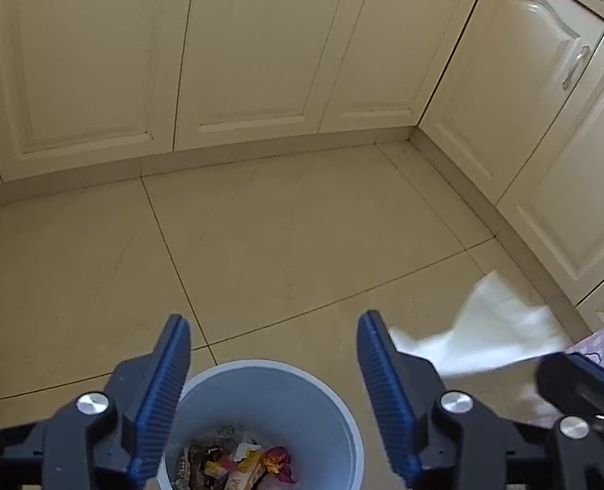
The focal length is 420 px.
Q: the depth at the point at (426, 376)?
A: 9.5 cm
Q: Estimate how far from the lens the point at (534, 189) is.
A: 107.2 cm
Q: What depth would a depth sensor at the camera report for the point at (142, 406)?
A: 8.1 cm
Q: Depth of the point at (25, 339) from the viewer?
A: 65.9 cm
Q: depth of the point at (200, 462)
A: 58.9 cm
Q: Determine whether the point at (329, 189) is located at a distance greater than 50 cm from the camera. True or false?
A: True
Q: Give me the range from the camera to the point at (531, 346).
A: 100.1 cm
